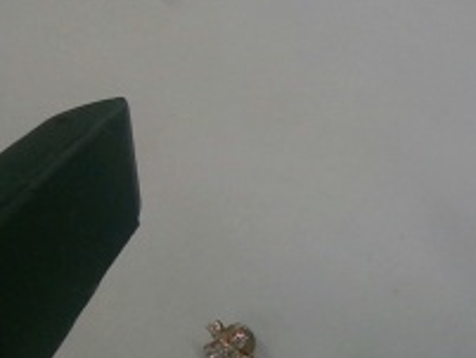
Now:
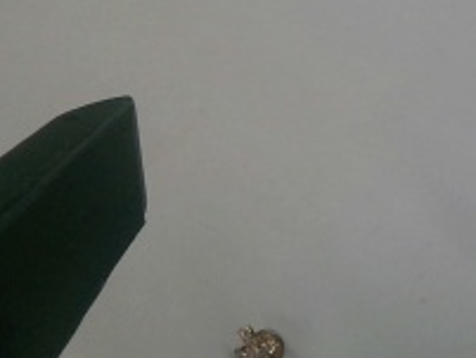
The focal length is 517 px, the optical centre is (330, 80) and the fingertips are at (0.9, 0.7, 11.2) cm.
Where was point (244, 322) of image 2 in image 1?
[213, 317]
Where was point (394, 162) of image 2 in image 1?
[371, 163]
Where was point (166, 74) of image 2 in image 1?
[139, 81]
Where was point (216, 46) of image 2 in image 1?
[188, 52]
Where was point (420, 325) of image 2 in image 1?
[398, 321]
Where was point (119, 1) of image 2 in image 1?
[90, 11]
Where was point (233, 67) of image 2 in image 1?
[205, 73]
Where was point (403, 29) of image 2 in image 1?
[376, 33]
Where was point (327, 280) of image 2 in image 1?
[301, 277]
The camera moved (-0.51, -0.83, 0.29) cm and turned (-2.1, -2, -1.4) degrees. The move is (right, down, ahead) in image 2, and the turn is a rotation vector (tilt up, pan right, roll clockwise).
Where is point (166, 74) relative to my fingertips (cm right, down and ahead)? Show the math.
Same point in image 1: (139, 81)
Lens distortion: small
Without the rotation = (139, 81) rotated by (2.1, 2, 1.4) degrees = (159, 58)
Shift in y = 58 − 74 = -16 px
Pixels from centre = 58 − 80 = -22 px
Depth = (focal length × move down − pixels from centre × move ahead) / shift = (517 × (-0.83) − (-22) × 0.29) / (-16) = (-429.11 − (-6.38)) / (-16) = -422.73 / (-16) = 26.4 cm
Right of the camera = (x − centre x) × depth / focal length = (166 − 330) × 26.4 / 517 = -8.4 cm
Down from the camera = (y − centre y) × depth / focal length = (74 − 80) × 26.4 / 517 = -0.3 cm
Offset = (right, down, depth) − fingertips = (-8.4, -0.3, 26.4) − (0.9, 0.7, 11.2) = (-9.3, -1.0, 15.2) cm
Would the fingertips close on that exact spot? no
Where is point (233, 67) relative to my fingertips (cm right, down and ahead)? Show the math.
Same point in image 1: (205, 73)
Lens distortion: small
Without the rotation = (205, 73) rotated by (2.1, 2, 1.4) degrees = (224, 51)
Shift in y = 51 − 67 = -16 px
Pixels from centre = 51 − 80 = -29 px
Depth = (focal length × move down − pixels from centre × move ahead) / shift = (517 × (-0.83) − (-29) × 0.29) / (-16) = (-429.11 − (-8.41)) / (-16) = -420.7 / (-16) = 26.3 cm
Right of the camera = (x − centre x) × depth / focal length = (233 − 330) × 26.3 / 517 = -4.9 cm
Down from the camera = (y − centre y) × depth / focal length = (67 − 80) × 26.3 / 517 = -0.7 cm
Offset = (right, down, depth) − fingertips = (-4.9, -0.7, 26.3) − (0.9, 0.7, 11.2) = (-5.8, -1.4, 15.1) cm
Would the fingertips close on that exact spot? no
